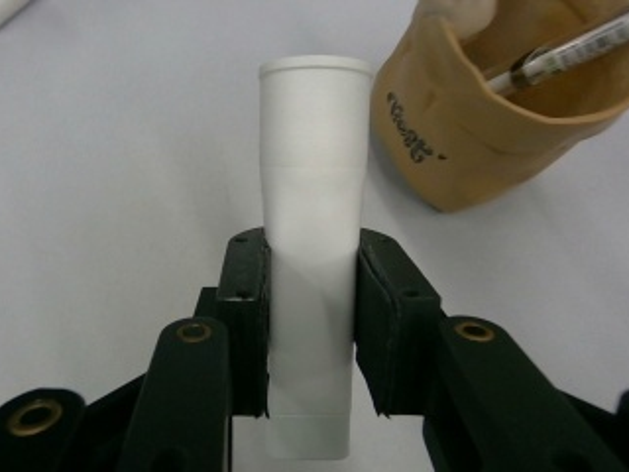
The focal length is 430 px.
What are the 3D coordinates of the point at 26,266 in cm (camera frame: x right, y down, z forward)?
(-13.0, 1.4, 18.0)

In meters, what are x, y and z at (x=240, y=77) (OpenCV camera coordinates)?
(-0.039, -0.083, 0.221)

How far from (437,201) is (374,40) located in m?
0.102

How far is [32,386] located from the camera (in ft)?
0.542

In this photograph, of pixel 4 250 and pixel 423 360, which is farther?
pixel 4 250

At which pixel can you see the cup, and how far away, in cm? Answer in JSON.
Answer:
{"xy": [488, 128], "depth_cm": 14.4}

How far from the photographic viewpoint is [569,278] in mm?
202

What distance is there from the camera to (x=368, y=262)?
88 mm

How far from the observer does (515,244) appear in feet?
0.672

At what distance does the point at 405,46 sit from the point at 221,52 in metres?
0.105

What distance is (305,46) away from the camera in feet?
0.756

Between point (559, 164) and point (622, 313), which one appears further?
point (559, 164)

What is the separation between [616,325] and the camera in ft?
0.647

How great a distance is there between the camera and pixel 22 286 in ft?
0.581

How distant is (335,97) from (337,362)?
0.054 meters

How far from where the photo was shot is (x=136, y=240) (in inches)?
7.42

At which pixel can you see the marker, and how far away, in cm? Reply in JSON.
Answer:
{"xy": [313, 148], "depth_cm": 8.4}

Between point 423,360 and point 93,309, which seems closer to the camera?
point 423,360

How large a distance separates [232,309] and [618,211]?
0.214 metres
